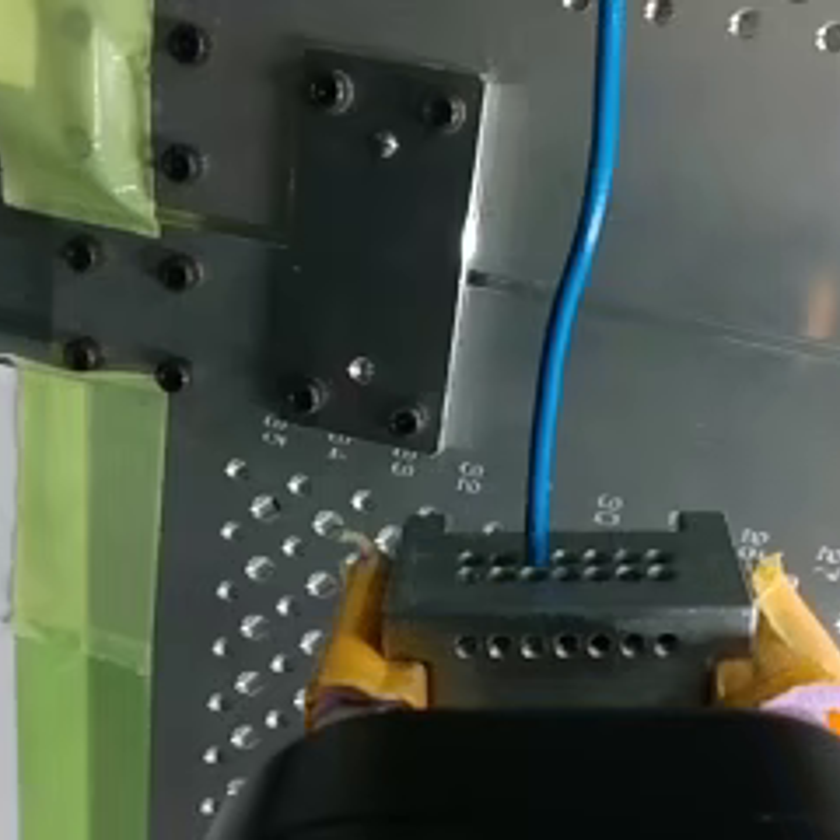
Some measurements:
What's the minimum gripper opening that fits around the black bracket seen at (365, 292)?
0.047 meters.
